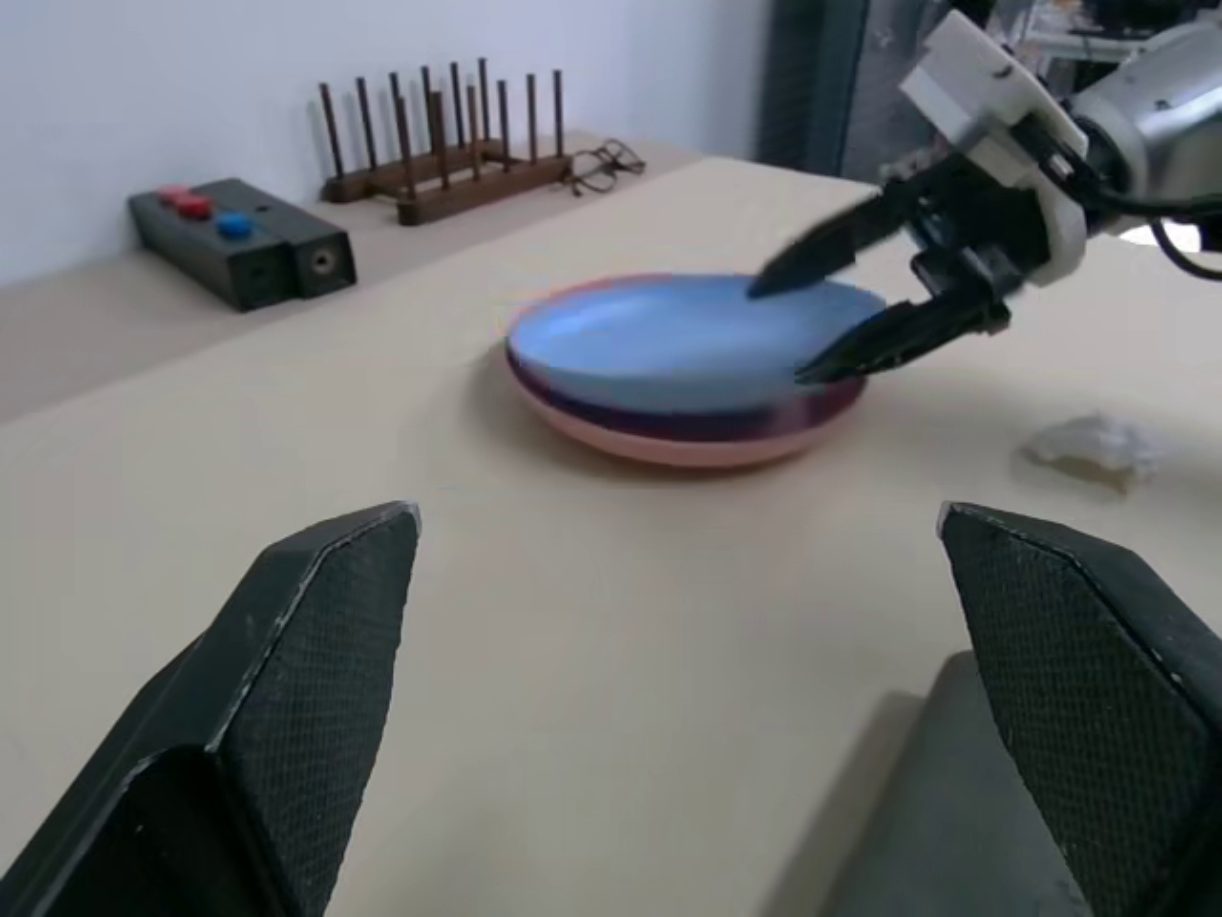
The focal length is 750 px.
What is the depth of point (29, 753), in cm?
22.5
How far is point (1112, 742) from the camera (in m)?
0.068
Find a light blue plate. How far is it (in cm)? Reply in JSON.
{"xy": [659, 344], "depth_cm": 42.4}
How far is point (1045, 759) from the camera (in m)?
0.077
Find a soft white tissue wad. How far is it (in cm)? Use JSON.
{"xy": [1104, 440], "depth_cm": 34.6}
